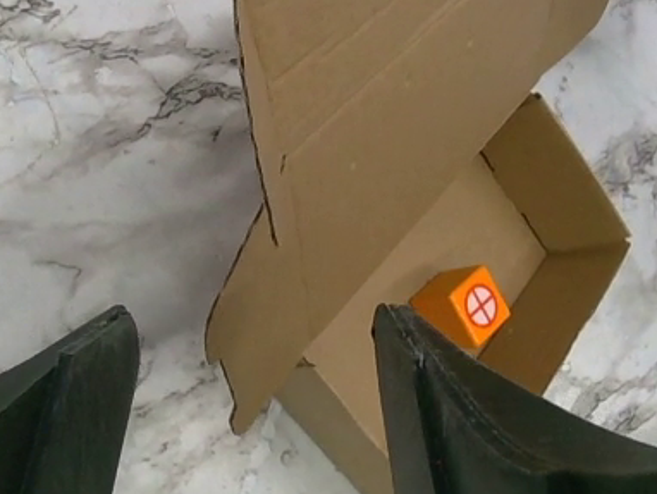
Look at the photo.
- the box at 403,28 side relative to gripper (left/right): right
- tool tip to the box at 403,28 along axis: 8.5 centimetres
